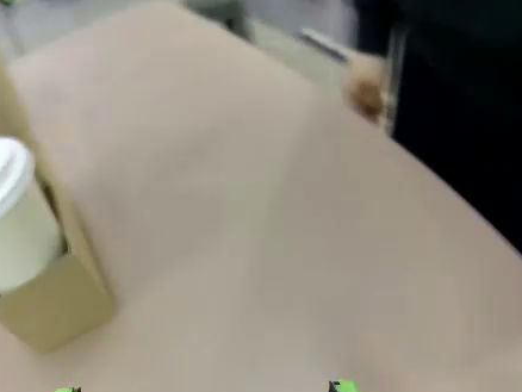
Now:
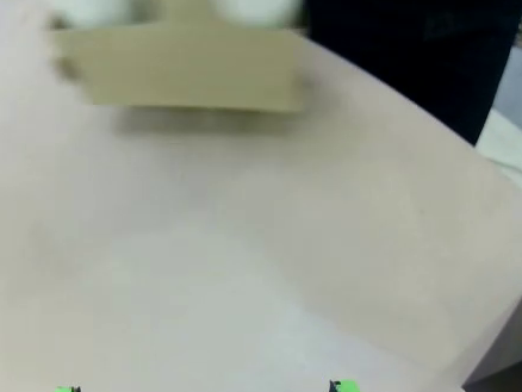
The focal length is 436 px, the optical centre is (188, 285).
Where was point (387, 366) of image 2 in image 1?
out of view
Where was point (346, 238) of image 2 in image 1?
[423, 365]
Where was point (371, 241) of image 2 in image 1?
[446, 371]
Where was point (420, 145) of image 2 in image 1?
[506, 278]
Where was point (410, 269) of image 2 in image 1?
out of view
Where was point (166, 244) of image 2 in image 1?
[245, 339]
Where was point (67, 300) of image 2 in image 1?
[134, 373]
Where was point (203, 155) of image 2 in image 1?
[296, 254]
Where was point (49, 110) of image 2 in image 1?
[147, 173]
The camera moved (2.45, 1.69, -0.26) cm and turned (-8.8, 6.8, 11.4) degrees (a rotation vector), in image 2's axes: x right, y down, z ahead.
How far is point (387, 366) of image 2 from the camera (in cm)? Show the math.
In image 1: out of view, so can't triangulate
Estimated depth ≈ 27.6 cm
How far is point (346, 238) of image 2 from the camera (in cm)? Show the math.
In image 1: (423, 365)
Lens distortion: too large to triangulate
Estimated depth ≈ 31.5 cm
